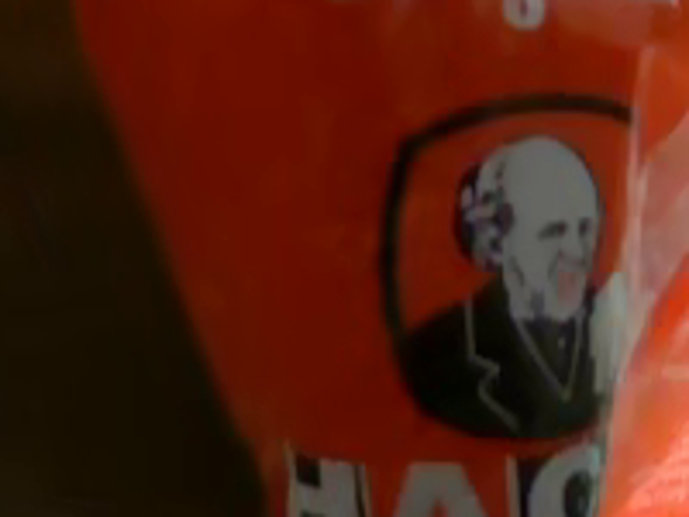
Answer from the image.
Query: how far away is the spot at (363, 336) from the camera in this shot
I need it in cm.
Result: 6.3 centimetres
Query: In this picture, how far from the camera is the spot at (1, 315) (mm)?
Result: 118 millimetres
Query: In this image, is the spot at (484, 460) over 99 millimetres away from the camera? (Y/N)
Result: N
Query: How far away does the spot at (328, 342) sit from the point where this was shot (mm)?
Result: 63 millimetres
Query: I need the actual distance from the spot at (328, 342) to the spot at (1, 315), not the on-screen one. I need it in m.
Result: 0.064 metres
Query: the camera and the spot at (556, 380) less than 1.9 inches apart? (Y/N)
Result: N
